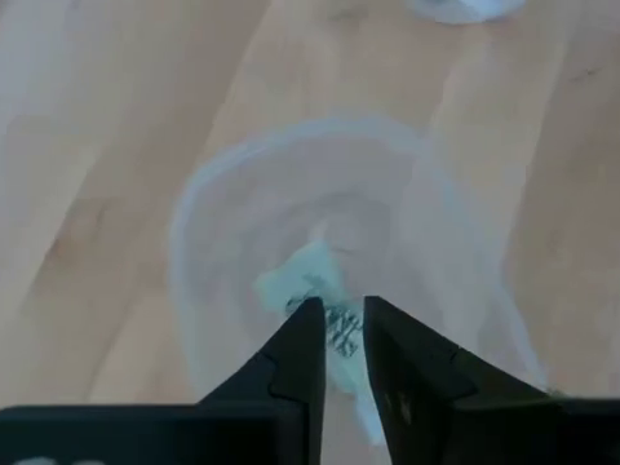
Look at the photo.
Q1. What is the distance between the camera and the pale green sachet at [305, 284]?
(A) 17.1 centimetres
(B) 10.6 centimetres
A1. (A) 17.1 centimetres

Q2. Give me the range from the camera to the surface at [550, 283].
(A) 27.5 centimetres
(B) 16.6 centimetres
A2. (B) 16.6 centimetres

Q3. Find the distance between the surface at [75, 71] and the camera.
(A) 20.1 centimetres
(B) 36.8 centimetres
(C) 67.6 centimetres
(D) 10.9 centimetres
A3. (A) 20.1 centimetres

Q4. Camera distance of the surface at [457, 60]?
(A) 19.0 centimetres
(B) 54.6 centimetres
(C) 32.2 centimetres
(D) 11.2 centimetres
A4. (A) 19.0 centimetres

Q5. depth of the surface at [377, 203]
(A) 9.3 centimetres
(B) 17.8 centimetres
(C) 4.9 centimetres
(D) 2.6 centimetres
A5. (B) 17.8 centimetres

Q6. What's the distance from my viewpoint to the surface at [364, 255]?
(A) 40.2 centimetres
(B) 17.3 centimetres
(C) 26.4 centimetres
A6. (B) 17.3 centimetres

